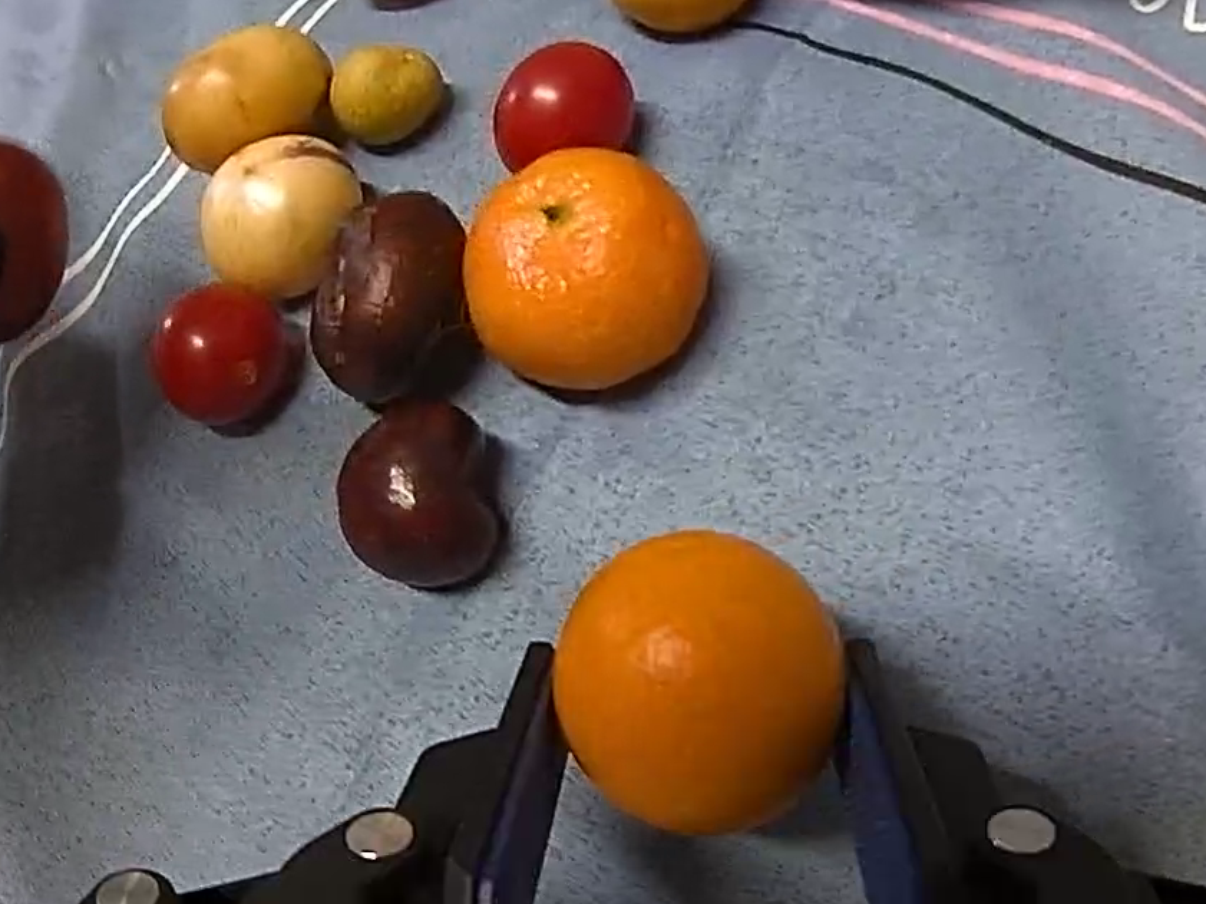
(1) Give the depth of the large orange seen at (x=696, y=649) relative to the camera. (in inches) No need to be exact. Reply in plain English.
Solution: Seen from the camera, the large orange seen at (x=696, y=649) lies at a depth of 4 inches.
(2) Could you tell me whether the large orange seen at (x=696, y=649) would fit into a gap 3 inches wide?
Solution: Yes.
